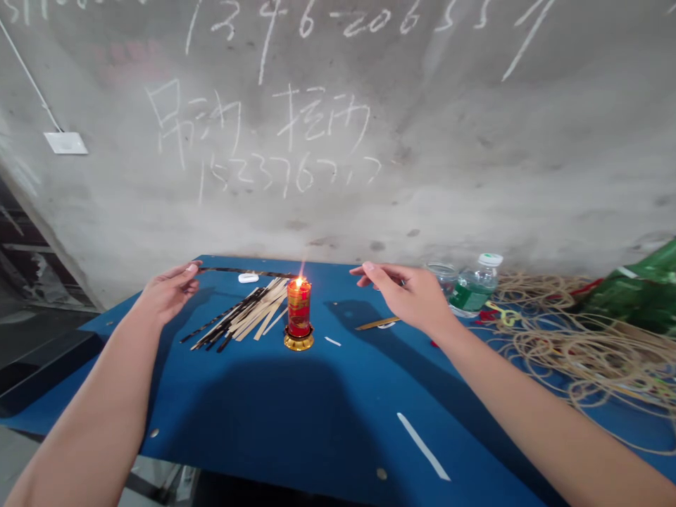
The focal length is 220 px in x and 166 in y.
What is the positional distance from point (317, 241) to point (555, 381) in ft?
2.044

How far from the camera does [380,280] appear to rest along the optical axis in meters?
0.286

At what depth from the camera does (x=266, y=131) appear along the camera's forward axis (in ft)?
1.816

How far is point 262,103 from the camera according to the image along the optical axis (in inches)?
20.41

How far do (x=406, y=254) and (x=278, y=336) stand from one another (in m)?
0.531

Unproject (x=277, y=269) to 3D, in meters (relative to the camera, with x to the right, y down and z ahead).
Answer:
(-0.196, 0.068, 0.689)

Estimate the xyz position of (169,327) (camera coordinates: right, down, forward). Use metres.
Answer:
(-0.336, 0.198, 0.395)

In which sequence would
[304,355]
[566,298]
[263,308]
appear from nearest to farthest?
[304,355], [263,308], [566,298]

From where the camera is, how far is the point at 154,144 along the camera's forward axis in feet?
1.829

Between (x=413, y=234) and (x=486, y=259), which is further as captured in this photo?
(x=413, y=234)

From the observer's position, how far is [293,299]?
0.331 metres

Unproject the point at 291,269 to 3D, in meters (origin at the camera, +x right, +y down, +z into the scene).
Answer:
(-0.150, 0.070, 0.692)

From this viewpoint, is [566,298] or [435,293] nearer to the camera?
[435,293]

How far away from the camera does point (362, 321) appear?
0.477 metres

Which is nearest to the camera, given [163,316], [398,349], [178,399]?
[178,399]

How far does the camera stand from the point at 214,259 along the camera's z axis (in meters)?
0.718

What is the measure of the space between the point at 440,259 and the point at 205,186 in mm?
811

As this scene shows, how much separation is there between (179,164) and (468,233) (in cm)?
90.4

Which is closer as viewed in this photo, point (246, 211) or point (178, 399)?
point (178, 399)

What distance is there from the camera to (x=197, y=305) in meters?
0.460

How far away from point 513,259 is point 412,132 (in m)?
0.592

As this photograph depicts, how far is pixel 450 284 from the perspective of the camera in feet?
1.885

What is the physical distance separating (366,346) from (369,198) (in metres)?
0.502
